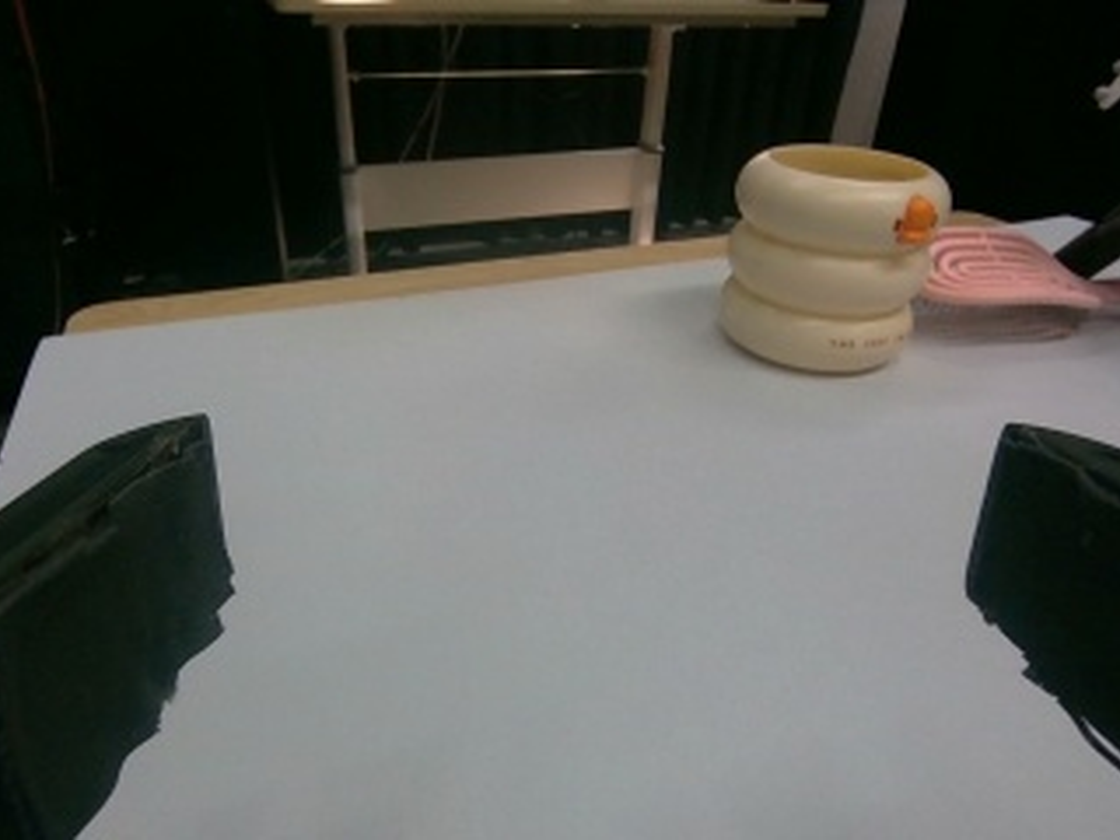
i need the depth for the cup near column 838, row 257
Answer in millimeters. 364 mm
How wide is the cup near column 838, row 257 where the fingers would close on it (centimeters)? 9.9 cm
